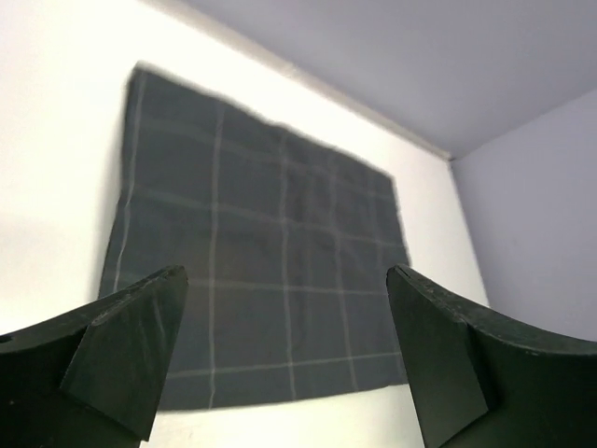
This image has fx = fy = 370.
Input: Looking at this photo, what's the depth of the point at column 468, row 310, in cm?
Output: 9.2 centimetres.
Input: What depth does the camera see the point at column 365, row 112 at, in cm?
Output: 73.7 centimetres.
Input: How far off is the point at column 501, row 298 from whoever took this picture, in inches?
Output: 32.1 inches.
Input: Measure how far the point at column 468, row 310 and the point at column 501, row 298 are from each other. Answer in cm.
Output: 83.9 centimetres.
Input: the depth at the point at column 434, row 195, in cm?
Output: 79.4 centimetres.
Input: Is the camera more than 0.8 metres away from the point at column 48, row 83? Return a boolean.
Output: False
